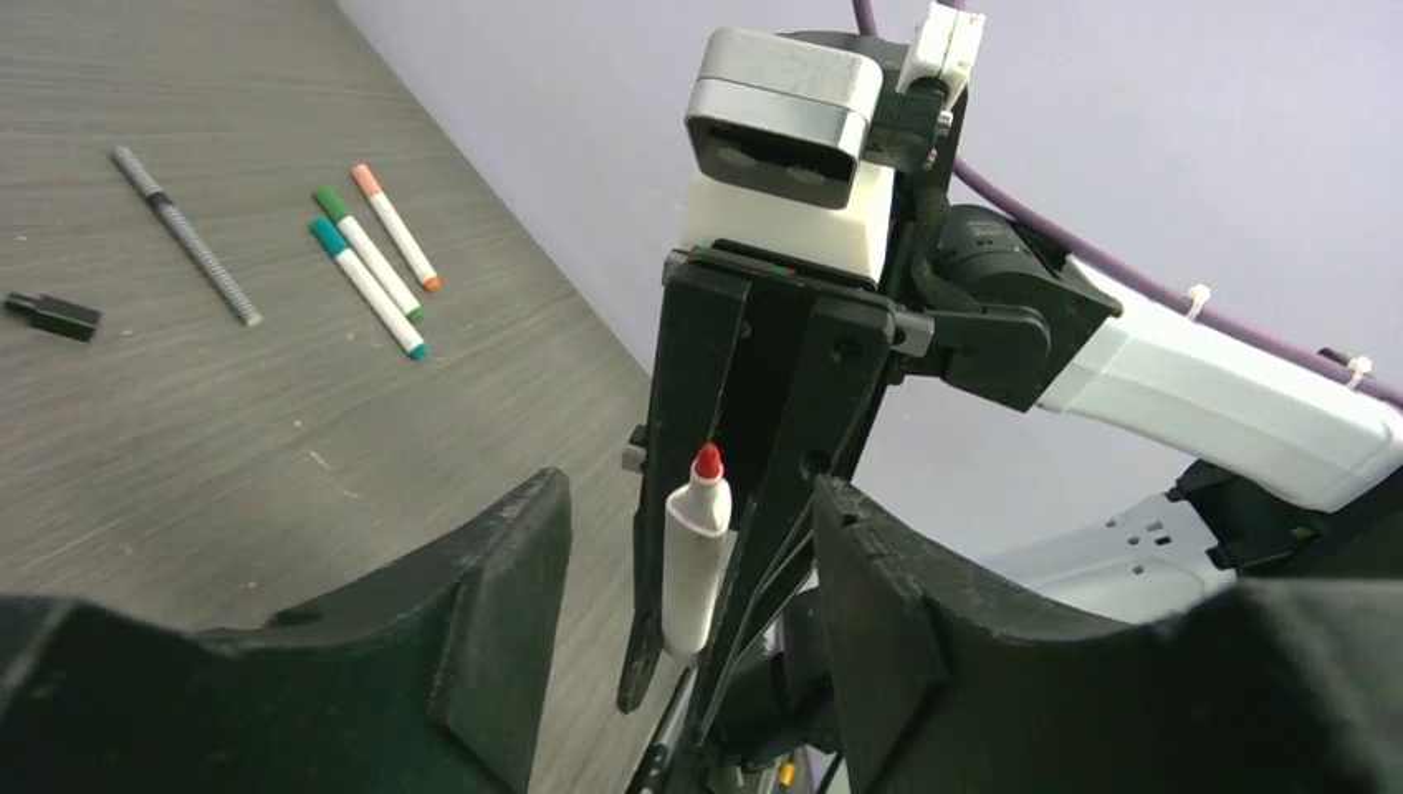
Which way should I push the slim dark grey patterned pen at (124, 157) to get it closer to the red-tipped white pen at (699, 503): right or left, from the camera's view? Answer: Right
A box must be placed so both the slim dark grey patterned pen at (124, 157) and the red-tipped white pen at (699, 503) are to its left in the image. Which one should it sit just beside, the red-tipped white pen at (699, 503) or the slim dark grey patterned pen at (124, 157)? Answer: The red-tipped white pen
If the slim dark grey patterned pen at (124, 157) and the red-tipped white pen at (699, 503) swapped places, would the slim dark grey patterned pen at (124, 157) end up farther from the camera than it is now? Answer: No
A time-of-flight sensor at the camera times light round trips. Which gives the shorter round trip: the slim dark grey patterned pen at (124, 157) or the red-tipped white pen at (699, 503)? Answer: The red-tipped white pen
If your eyes travel up the frame, which of the red-tipped white pen at (699, 503) or the slim dark grey patterned pen at (124, 157) is the final one they meet? Answer: The slim dark grey patterned pen
